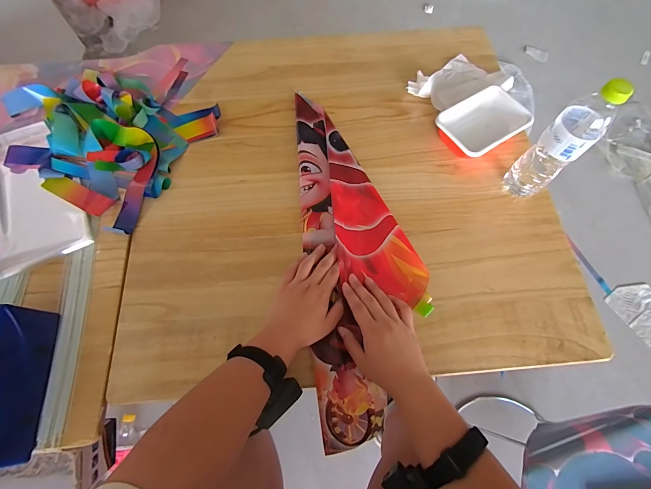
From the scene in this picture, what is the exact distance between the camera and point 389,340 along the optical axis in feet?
1.517

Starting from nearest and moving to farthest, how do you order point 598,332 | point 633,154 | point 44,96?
point 598,332, point 44,96, point 633,154

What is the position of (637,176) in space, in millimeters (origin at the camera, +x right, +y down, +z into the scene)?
(1169, -253, 1213)

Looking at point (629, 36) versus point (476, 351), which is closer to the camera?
point (476, 351)

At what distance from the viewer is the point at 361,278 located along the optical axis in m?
0.544

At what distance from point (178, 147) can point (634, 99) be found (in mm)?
1851

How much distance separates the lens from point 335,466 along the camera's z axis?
91.7cm

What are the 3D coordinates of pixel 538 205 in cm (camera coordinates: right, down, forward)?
(40.7, -7.4, 61.7)

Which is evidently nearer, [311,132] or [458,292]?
[458,292]

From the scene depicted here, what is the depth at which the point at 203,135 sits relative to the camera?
0.653 m

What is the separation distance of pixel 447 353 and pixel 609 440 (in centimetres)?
34.5

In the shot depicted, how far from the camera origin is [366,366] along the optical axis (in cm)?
46.1

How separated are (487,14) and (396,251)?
5.389 ft

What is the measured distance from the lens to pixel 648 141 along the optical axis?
1.265 metres

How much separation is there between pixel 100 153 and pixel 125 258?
0.713ft

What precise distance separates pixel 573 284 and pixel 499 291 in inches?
5.25

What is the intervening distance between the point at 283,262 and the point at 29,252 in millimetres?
463

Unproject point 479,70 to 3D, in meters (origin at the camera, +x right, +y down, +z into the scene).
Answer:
(0.350, -0.396, 0.735)

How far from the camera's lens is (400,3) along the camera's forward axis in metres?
1.638

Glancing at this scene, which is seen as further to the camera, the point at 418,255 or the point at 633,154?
the point at 633,154

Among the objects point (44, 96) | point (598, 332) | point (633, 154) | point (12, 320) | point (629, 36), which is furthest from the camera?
point (629, 36)

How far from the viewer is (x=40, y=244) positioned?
0.599 meters

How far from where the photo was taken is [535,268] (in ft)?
1.863
